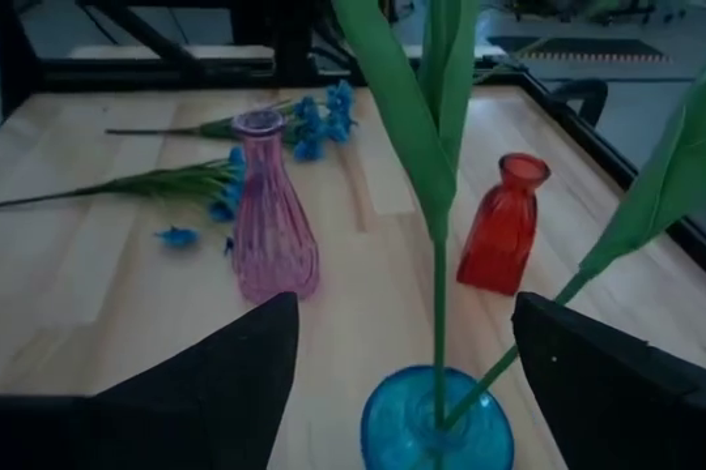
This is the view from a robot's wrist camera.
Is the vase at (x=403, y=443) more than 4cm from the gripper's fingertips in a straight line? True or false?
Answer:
True
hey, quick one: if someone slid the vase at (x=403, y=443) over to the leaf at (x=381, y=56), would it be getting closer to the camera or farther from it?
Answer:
Closer
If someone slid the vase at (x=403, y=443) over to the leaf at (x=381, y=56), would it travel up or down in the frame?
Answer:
Up
